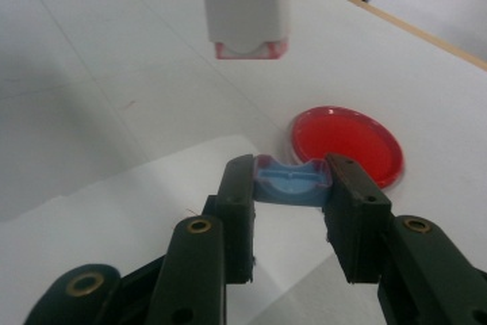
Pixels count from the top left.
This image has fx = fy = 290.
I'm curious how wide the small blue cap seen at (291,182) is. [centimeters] 1.1 centimeters
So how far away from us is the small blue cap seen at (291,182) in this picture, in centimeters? 8.4 centimeters
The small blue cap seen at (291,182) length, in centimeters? 2.3 centimeters
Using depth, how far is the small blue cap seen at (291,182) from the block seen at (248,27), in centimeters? 5.0 centimeters
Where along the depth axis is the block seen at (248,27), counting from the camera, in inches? 3.6 inches
